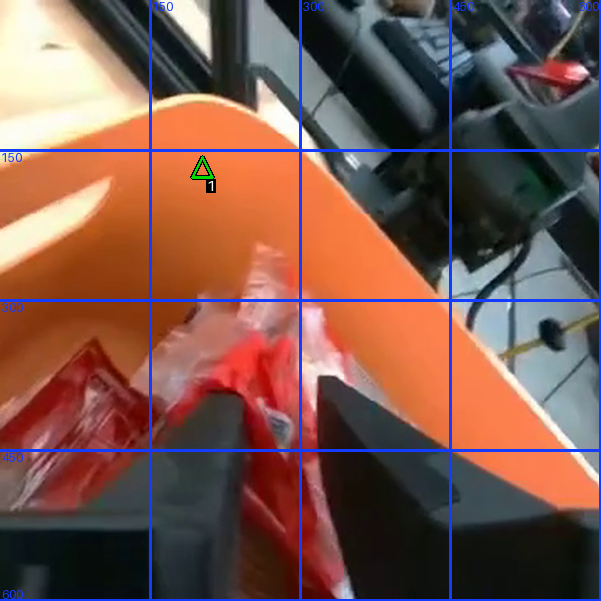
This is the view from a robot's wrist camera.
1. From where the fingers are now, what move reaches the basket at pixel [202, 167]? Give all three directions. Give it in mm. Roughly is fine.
21 mm left / 35 mm up / 93 mm forward
